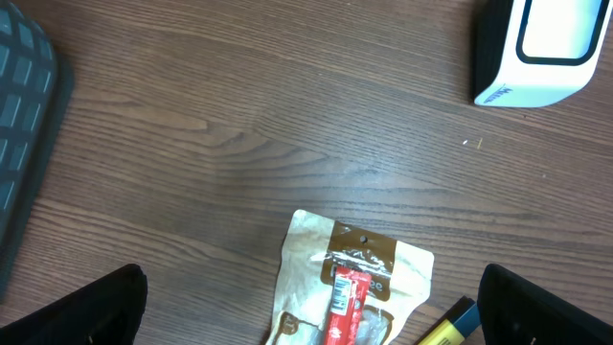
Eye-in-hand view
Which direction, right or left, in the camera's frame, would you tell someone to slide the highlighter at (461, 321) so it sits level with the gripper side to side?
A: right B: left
B: left
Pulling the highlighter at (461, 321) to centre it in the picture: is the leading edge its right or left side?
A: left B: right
A: left
